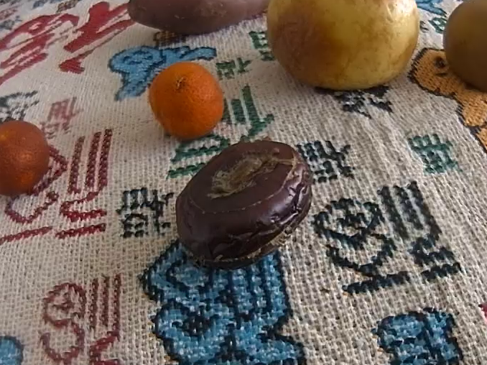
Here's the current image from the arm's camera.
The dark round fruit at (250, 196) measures 4.1 cm across.
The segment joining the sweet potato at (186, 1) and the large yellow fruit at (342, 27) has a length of 10.3 cm.
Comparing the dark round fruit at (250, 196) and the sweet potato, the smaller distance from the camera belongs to the dark round fruit.
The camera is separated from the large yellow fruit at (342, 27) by 15.4 cm.
